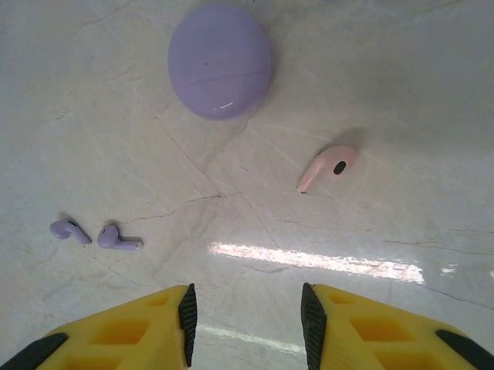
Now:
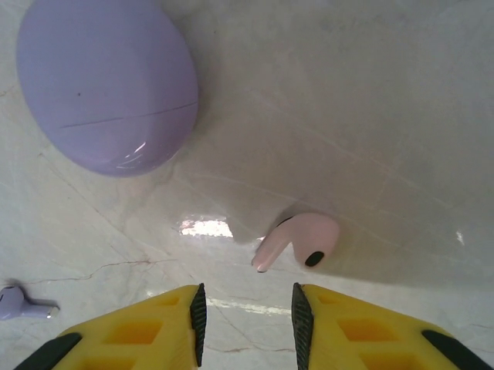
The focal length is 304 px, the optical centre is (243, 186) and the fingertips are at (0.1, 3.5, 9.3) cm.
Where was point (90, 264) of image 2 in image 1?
[175, 202]
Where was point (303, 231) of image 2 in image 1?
[332, 156]
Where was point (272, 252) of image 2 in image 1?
[311, 177]
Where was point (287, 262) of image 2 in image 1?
[320, 188]
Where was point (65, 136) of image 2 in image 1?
[189, 92]
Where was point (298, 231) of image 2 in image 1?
[329, 157]
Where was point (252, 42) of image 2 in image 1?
[305, 38]
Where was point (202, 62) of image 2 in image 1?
[274, 50]
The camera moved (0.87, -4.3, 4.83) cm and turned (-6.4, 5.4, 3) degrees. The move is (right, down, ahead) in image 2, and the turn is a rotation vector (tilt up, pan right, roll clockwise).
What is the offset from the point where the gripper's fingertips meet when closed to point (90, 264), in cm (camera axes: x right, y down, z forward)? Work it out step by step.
Same point in image 1: (175, 202)
Lens distortion: small
With the camera's turn undone = (175, 202) rotated by (6.4, -5.4, -3) degrees = (144, 172)
Shift in y = 172 - 264 = -92 px
Pixels from centre = 172 - 186 = -14 px
Depth = (focal length * move down - pixels from centre * move ahead) / shift = (304 * (-4.3) - (-14) * 4.83) / (-92) = (-1307.2 - (-67.62)) / (-92) = -1239.58 / (-92) = 13.5 cm
Right of the camera = (x - centre x) * depth / focal length = (90 - 243) * 13.5 / 304 = -6.8 cm
Down from the camera = (y - centre y) * depth / focal length = (264 - 186) * 13.5 / 304 = 3.5 cm
From the fingertips = (right, down, depth) - fingertips = (-6.8, 3.5, 13.5) - (0.1, 3.5, 9.3) = (-6.9, 0.0, 4.2) cm
Would closing now pinch that exact spot? no
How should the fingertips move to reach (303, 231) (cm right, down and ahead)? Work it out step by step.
Same point in image 1: (332, 156)
Lens distortion: small
With the camera's turn undone = (332, 156) rotated by (6.4, -5.4, -3) degrees = (300, 118)
Shift in y = 118 - 231 = -113 px
Pixels from centre = 118 - 186 = -68 px
Depth = (focal length * move down - pixels from centre * move ahead) / shift = (304 * (-4.3) - (-68) * 4.83) / (-113) = (-1307.2 - (-328.44)) / (-113) = -978.76 / (-113) = 8.7 cm
Right of the camera = (x - centre x) * depth / focal length = (303 - 243) * 8.7 / 304 = 1.7 cm
Down from the camera = (y - centre y) * depth / focal length = (231 - 186) * 8.7 / 304 = 1.3 cm
From the fingertips = (right, down, depth) - fingertips = (1.7, 1.3, 8.7) - (0.1, 3.5, 9.3) = (1.6, -2.2, -0.6) cm
Would closing now pinch that exact spot? no
